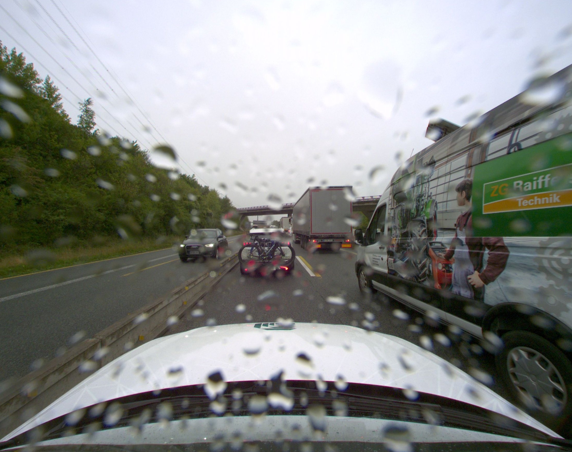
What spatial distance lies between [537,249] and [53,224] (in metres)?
20.8

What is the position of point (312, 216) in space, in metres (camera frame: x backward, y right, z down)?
(-14.71, 1.47, -0.52)

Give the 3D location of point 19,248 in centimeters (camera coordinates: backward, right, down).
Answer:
(-1149, -1306, 107)

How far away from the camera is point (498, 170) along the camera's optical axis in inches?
93.8

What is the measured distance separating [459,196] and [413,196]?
92cm

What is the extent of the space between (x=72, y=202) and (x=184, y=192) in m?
29.1

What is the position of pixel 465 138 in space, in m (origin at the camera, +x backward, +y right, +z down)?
(-2.85, 1.93, -0.93)

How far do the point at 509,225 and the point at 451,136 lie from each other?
1.34 m

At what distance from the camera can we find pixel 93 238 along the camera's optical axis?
1740 cm

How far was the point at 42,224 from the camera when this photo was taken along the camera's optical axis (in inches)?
567

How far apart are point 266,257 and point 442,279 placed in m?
4.82

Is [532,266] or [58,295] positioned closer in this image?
[532,266]

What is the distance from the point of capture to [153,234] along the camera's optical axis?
24.9 metres

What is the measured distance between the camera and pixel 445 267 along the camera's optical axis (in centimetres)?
305

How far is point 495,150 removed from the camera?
2455mm

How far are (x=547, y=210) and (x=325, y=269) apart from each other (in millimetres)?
7696

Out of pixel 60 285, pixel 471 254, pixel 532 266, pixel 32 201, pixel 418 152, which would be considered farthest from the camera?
pixel 32 201

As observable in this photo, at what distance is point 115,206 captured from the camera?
1999 cm

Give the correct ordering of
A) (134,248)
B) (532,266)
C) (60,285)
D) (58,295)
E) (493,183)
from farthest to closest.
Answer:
(134,248), (60,285), (58,295), (493,183), (532,266)

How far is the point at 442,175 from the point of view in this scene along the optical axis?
125 inches

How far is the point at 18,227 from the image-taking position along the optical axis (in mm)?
12156

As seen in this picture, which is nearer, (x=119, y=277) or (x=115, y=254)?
(x=119, y=277)
